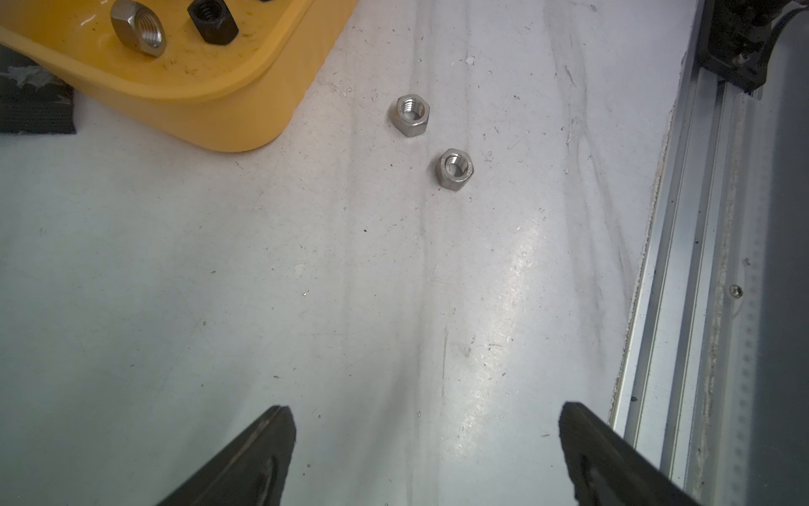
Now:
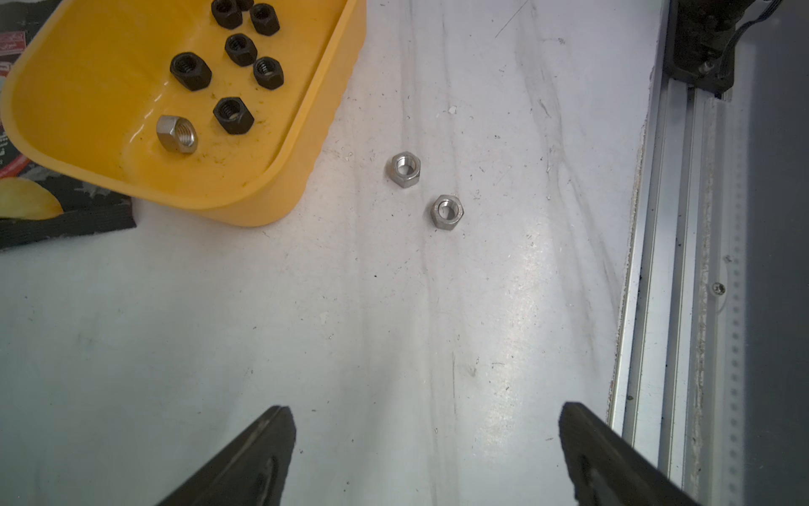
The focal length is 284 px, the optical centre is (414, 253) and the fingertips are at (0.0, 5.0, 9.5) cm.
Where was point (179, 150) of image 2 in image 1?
[140, 47]
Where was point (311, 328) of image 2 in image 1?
[282, 280]
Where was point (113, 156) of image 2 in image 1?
[52, 40]
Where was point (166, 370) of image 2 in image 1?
[95, 310]
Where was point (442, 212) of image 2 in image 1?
[449, 169]
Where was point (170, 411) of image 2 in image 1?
[95, 359]
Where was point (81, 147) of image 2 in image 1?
out of view
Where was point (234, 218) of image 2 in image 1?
[200, 136]
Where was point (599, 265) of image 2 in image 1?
[614, 251]
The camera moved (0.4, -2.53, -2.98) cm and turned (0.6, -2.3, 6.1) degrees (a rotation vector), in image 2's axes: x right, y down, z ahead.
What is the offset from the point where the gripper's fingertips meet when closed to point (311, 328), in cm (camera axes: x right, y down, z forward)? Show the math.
Match in image 1: (282, 280)
Lens distortion: small, but non-square pixels can throw off triangulation
Depth ≈ 20.4 cm
Right of the camera ≈ -7.4 cm
Down from the camera ≈ 5.1 cm
Offset = (right, down, depth) − fingertips = (-7.4, 5.1, 20.4) − (0.0, 5.0, 9.5) = (-7.4, 0.1, 10.9) cm
If I closed now, would that point be between the fingertips? no
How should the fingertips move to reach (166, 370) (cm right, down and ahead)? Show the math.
Match in image 1: (95, 310)
Lens distortion: small
With the camera's turn undone = (95, 310) rotated by (-0.6, 2.3, -6.1) degrees = (126, 342)
Disparity in x = 126 − 166 = -40 px
Pixels from centre = 126 − 414 = -288 px
Depth = (focal length × move right − pixels from centre × move ahead) ÷ disparity = (284 × 0.4 − (-288) × (-2.98)) ÷ (-40) = (113.6 − 858.24) ÷ (-40) = -744.64 ÷ (-40) = 18.6 cm
Right of the camera ≈ -16.4 cm
Down from the camera ≈ 7.2 cm
Offset = (right, down, depth) − fingertips = (-16.4, 7.2, 18.6) − (0.0, 5.0, 9.5) = (-16.4, 2.2, 9.1) cm
If I closed now, would that point be between the fingertips? no
